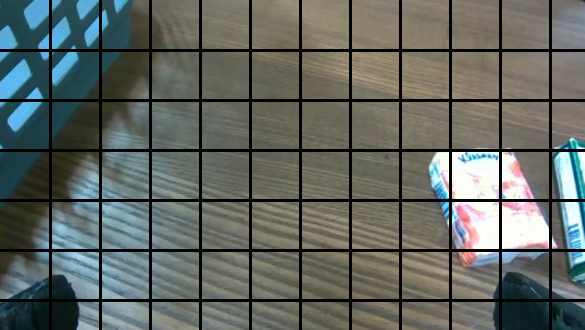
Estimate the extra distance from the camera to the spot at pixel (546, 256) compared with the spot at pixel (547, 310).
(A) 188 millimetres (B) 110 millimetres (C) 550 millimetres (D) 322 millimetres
A
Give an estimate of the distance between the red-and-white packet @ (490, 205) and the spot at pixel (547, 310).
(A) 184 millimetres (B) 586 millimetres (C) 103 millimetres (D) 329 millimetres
A
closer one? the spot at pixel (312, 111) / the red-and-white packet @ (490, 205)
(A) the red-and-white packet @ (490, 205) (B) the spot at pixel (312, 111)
A
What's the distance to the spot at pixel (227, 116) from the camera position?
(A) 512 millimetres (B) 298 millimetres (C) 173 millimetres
B
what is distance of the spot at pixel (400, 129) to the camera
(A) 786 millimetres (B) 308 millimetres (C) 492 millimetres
B
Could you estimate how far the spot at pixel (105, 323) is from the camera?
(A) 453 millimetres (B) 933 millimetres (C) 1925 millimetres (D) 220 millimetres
D
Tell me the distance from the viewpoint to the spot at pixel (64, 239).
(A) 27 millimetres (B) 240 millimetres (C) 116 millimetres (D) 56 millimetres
B
